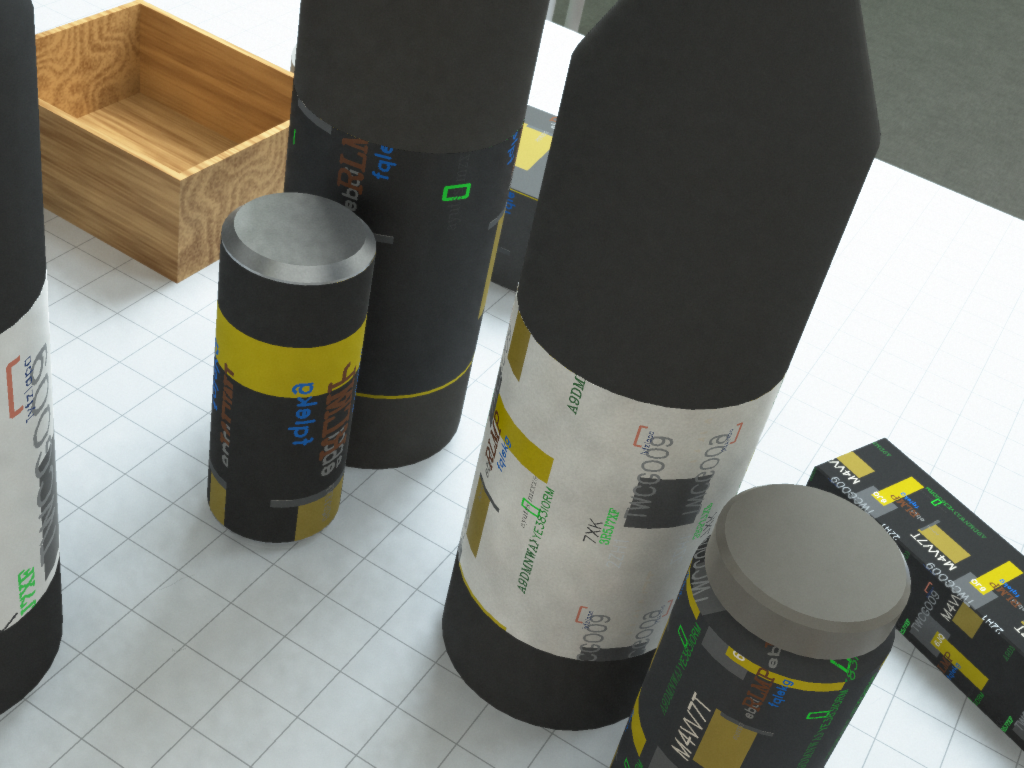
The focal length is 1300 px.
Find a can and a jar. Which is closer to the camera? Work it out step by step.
Can: pixel (286, 363), depth ≈ 45.0 cm
Jar: pixel (770, 636), depth ≈ 34.4 cm
Compare the depths: 34.4 < 45.0
Closer to the camera: jar
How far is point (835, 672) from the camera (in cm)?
34.9
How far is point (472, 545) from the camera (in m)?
0.45
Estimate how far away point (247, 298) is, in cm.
43.7
